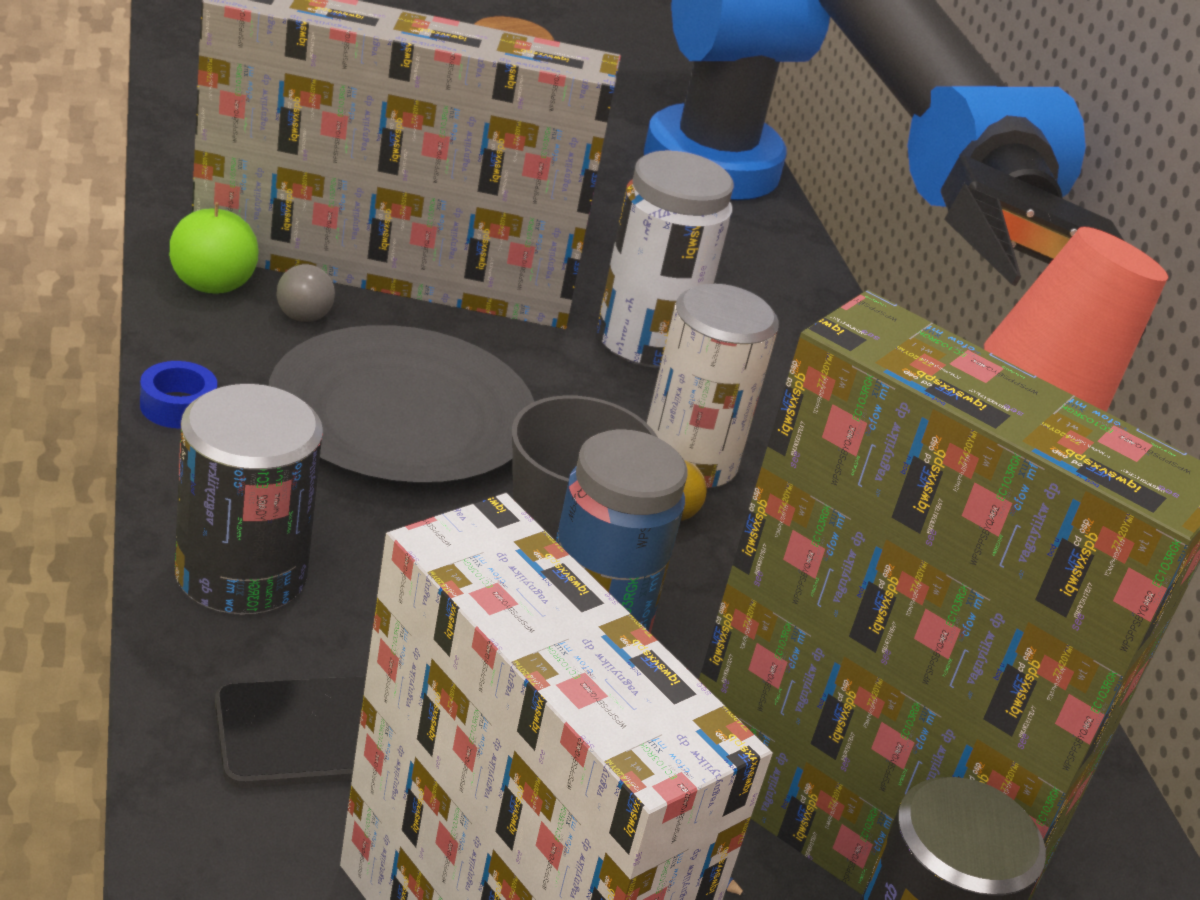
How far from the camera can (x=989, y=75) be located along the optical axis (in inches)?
52.25

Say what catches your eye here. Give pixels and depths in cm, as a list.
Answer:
- box (403, 149): 117.6 cm

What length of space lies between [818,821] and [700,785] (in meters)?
0.265

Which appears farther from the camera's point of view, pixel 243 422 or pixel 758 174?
pixel 758 174

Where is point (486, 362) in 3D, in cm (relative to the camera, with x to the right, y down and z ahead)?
(-7.7, -6.0, 116.8)

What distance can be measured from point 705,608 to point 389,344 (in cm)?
30.3

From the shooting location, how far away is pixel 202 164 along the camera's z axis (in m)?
1.196

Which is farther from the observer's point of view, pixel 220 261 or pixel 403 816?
pixel 220 261

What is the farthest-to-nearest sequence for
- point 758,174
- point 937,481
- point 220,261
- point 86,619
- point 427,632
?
point 86,619
point 758,174
point 220,261
point 937,481
point 427,632

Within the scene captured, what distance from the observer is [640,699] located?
2.127 ft

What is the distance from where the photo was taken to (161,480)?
1.029 metres

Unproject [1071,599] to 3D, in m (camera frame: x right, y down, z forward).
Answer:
(0.199, 0.063, 0.722)

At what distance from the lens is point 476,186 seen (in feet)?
3.897

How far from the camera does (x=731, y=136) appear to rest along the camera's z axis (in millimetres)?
1451

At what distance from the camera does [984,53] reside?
61.13 inches

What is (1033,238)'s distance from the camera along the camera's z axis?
116.4cm

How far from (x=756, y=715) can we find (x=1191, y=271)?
0.580 metres

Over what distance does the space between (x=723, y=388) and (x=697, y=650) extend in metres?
0.173
